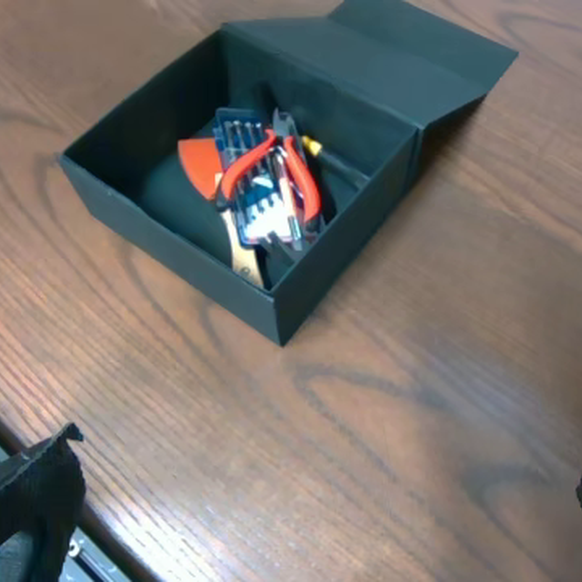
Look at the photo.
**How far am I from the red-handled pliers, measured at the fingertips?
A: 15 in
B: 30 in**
A: 15 in

